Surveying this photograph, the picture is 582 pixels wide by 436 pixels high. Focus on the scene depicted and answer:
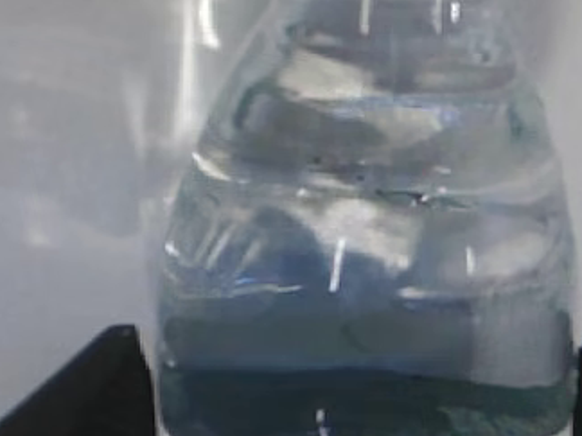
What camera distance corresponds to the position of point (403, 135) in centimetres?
14.2

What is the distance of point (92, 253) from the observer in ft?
0.503

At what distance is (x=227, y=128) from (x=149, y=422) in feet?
0.159

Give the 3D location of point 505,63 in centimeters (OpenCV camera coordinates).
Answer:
(3.5, -2.5, 14.1)

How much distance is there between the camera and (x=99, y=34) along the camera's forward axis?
0.136 m

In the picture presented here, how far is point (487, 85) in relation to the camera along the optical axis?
0.143 m

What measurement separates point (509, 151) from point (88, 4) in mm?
72

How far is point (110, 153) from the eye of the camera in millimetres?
145

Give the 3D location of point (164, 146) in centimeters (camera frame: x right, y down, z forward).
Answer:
(-2.0, -1.2, 14.5)

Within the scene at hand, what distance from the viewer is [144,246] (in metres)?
0.153

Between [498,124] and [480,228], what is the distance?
0.059 feet

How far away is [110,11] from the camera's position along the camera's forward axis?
13.4 cm

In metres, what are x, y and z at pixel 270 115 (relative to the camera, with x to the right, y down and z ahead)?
(-0.003, -0.016, 0.141)

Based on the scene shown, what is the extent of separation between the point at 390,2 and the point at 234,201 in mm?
40

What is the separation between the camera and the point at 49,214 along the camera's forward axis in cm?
15.0

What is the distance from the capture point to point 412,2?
13.6 centimetres

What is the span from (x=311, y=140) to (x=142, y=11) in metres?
0.032

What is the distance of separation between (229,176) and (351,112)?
0.022 meters
